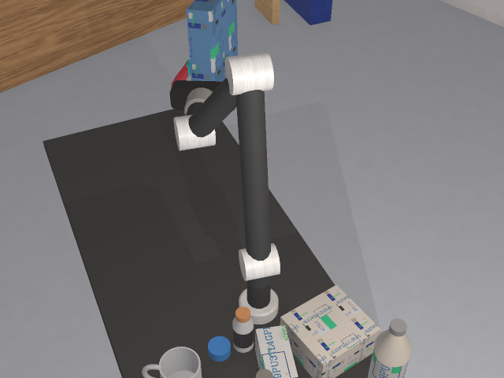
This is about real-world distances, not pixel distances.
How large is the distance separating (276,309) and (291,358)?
160 mm

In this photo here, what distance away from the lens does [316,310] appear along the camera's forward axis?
4.417 feet

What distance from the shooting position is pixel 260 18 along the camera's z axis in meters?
3.776

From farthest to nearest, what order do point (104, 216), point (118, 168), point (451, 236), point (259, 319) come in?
1. point (451, 236)
2. point (118, 168)
3. point (104, 216)
4. point (259, 319)

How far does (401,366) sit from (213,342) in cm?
38.2

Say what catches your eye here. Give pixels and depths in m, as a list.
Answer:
- box (330, 334): 1.304 m

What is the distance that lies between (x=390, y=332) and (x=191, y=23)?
29.94 inches

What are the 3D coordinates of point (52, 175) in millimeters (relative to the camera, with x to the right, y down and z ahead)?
(-834, -58, 2766)

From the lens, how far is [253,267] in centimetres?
130.5

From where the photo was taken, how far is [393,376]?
122.2 cm

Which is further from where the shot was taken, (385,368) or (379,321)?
(379,321)

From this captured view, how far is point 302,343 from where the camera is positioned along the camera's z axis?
1.297 meters

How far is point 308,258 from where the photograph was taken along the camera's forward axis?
1554 millimetres

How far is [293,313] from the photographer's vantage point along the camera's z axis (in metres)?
1.342

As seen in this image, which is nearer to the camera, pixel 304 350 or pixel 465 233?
pixel 304 350

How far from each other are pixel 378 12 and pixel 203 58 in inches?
102.92

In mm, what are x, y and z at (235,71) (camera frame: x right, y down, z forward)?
(-28, -195, 1097)

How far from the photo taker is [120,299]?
1.464m
